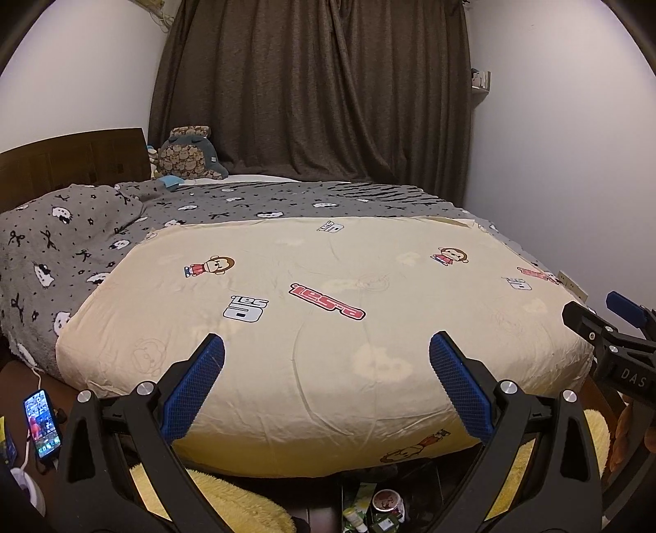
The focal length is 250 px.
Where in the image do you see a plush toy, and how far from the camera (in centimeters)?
(189, 153), 143.8 centimeters

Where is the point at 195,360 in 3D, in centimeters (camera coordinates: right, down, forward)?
(-5.1, 3.7, 8.2)

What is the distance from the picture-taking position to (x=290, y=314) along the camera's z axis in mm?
382

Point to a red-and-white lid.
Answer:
[385, 501]

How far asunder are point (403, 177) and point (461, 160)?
536mm

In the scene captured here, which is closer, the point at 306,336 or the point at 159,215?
the point at 306,336

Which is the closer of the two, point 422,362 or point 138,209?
point 422,362

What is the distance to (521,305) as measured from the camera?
0.396m

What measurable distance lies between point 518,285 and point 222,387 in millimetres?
612

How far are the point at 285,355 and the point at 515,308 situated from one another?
16.82 inches

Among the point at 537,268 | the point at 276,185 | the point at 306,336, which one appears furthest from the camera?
the point at 276,185

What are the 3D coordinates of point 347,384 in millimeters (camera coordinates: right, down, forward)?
(22, 145, 280)

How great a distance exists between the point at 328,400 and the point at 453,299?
0.298 m

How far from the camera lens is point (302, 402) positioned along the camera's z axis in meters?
0.265

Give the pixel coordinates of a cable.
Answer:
(26, 454)

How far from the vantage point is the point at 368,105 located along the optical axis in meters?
1.553

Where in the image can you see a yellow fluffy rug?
(230, 504)

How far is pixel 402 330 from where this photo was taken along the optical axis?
1.175 ft

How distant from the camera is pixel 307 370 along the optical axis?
29.2 centimetres

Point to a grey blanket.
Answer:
(82, 245)

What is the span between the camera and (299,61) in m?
1.320

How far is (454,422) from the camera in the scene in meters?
0.285

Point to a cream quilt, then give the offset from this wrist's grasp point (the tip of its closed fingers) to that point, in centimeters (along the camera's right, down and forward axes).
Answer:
(328, 311), offset (0.0, 4.0, 26.6)
